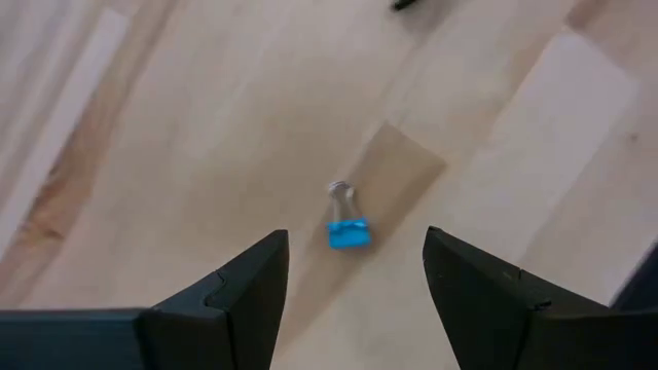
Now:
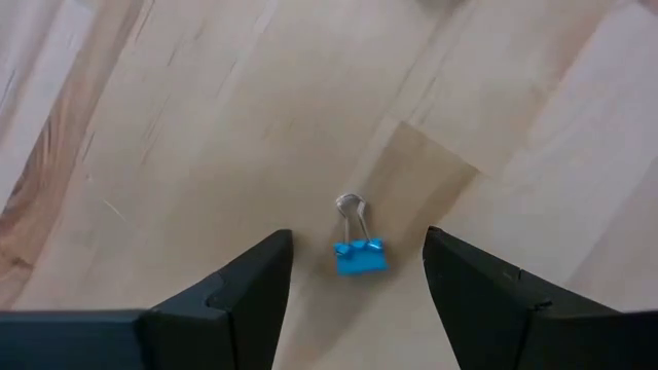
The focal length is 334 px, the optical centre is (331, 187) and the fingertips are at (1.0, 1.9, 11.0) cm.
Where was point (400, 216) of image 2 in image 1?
[382, 200]
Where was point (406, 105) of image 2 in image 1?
[389, 109]
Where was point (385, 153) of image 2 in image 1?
[370, 148]
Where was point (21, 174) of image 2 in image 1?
[57, 156]
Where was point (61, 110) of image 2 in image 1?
[97, 100]
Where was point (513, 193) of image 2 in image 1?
[475, 183]
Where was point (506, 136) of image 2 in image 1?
[469, 136]
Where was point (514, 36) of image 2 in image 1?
[477, 56]
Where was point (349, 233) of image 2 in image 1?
[339, 213]
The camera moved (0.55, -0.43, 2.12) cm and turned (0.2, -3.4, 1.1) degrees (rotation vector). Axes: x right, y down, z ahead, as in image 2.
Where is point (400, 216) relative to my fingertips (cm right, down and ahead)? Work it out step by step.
In image 1: (382, 200)
Lens distortion: small
Corrected for the turn = (382, 200) rotated by (-0.2, 3.4, -1.1) degrees = (403, 200)
Parallax in y = 200 − 216 = -16 px
Pixels from centre = 200 − 187 = 13 px
Depth = (focal length × move down − pixels from centre × move ahead) / parallax = (334 × (-0.43) − 13 × 2.12) / (-16) = (-143.62 − 27.56) / (-16) = -171.18 / (-16) = 10.7 cm
Right of the camera = (x − centre x) × depth / focal length = (400 − 331) × 10.7 / 334 = 2.2 cm
Down from the camera = (y − centre y) × depth / focal length = (216 − 187) × 10.7 / 334 = 0.9 cm
From the fingertips = (right, down, depth) − fingertips = (2.2, 0.9, 10.7) − (1.0, 1.9, 11.0) = (1.2, -1.0, -0.3) cm
Would the fingertips close on that exact spot? yes
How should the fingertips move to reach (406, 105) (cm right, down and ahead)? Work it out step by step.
In image 1: (389, 109)
Lens distortion: small
Corrected for the turn = (389, 109) rotated by (-0.2, 3.4, -1.1) degrees = (408, 108)
Parallax in y = 108 − 105 = 3 px, too small to triangulate
Estimated depth ≈ 10.4 cm
Right of the camera = (x − centre x) × depth / focal length = (406 − 331) × 10.4 / 334 = 2.3 cm
Down from the camera = (y − centre y) × depth / focal length = (105 − 187) × 10.4 / 334 = -2.6 cm
From the fingertips = (right, down, depth) − fingertips = (2.3, -2.6, 10.4) − (1.0, 1.9, 11.0) = (1.3, -4.5, -0.6) cm
Would the fingertips close on that exact spot? no
